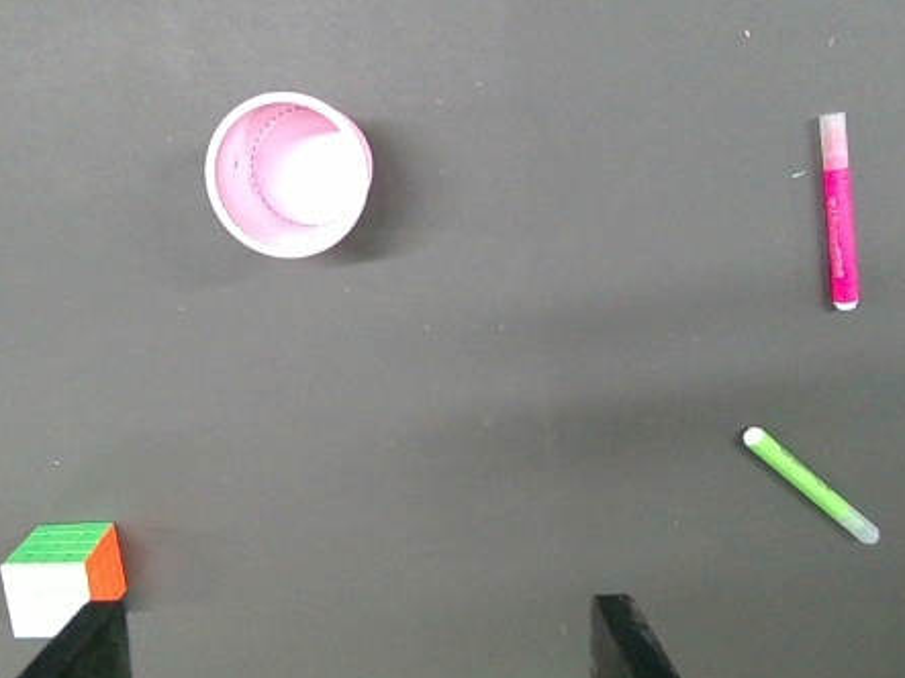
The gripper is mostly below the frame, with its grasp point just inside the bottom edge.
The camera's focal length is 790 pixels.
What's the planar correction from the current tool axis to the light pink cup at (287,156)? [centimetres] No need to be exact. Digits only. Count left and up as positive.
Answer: 7, 16
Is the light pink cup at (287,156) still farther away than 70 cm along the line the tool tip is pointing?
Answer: no
